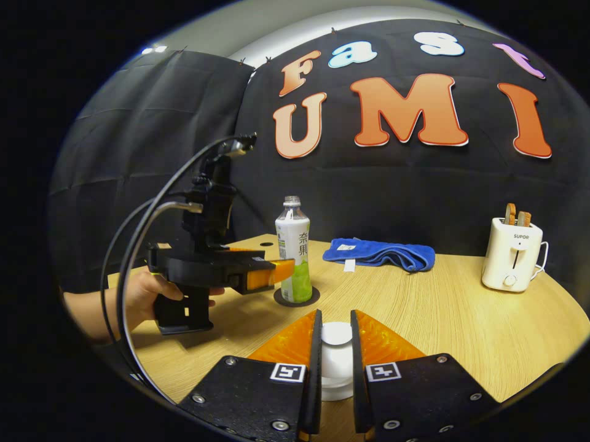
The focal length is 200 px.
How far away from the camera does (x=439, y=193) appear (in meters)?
0.428

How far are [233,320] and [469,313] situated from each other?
1.319 ft

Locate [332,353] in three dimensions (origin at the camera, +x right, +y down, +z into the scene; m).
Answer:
(0.018, 0.091, 0.092)

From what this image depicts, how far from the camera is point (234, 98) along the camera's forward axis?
0.973 m

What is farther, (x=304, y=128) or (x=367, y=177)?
(x=304, y=128)

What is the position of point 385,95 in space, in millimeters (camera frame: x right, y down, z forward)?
(254, -459, 448)

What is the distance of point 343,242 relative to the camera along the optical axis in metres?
0.655

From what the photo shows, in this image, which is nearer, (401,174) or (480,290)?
(480,290)

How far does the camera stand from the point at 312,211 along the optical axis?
744 mm

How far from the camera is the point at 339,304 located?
317 millimetres

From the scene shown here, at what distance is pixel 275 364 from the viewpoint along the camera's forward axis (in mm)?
70

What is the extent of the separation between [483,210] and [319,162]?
56.8 centimetres

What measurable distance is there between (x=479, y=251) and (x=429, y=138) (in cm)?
40.9

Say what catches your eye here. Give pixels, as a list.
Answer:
- teacup lid (336, 334)

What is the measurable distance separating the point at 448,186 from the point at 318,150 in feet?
1.502

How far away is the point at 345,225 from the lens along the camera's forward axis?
2.190 feet

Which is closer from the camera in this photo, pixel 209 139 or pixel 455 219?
pixel 455 219

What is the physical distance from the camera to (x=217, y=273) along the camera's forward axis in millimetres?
172
